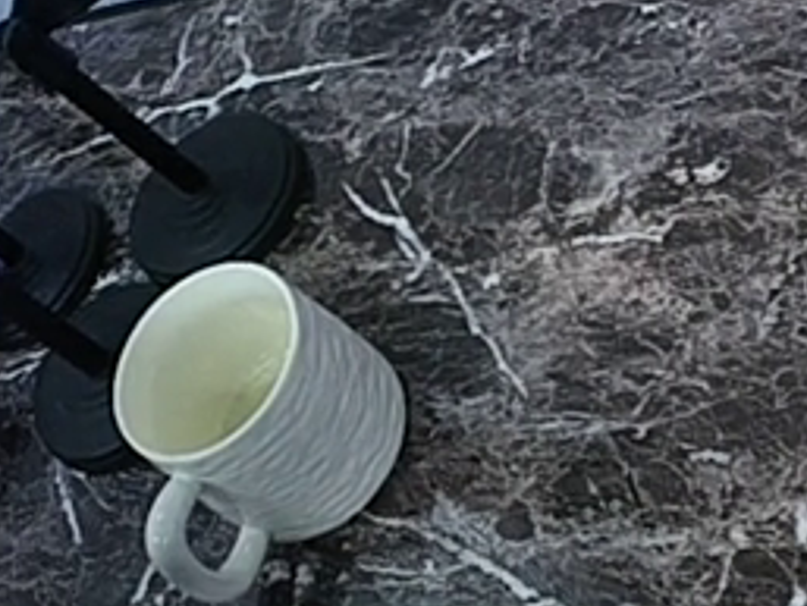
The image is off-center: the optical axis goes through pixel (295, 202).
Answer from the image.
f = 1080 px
Taking the camera as the origin, where is the white mug? Express it as x, y, z in mm along x right, y down, z forward. (-37, 79, 460)
